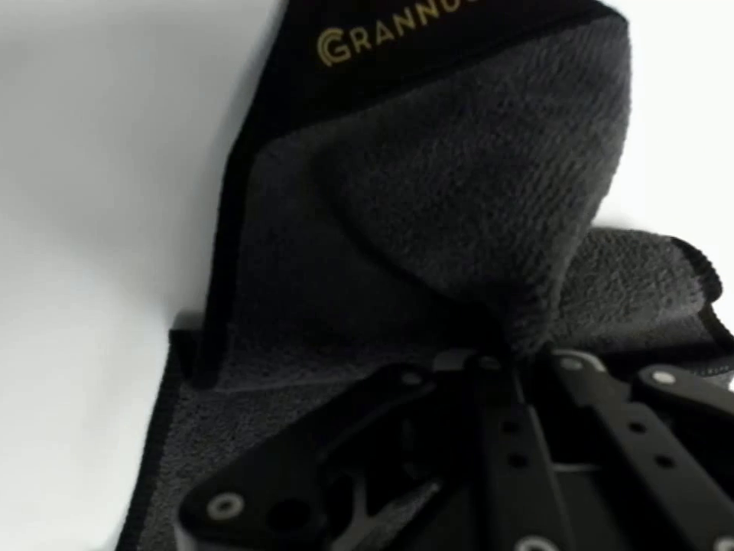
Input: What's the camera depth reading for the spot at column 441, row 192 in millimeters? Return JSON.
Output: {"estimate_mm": 142}
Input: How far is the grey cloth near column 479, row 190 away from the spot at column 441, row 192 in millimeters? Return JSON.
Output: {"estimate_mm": 10}
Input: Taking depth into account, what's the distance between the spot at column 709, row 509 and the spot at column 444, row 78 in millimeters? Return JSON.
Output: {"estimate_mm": 111}
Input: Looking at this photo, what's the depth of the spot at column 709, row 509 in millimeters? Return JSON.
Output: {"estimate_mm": 73}
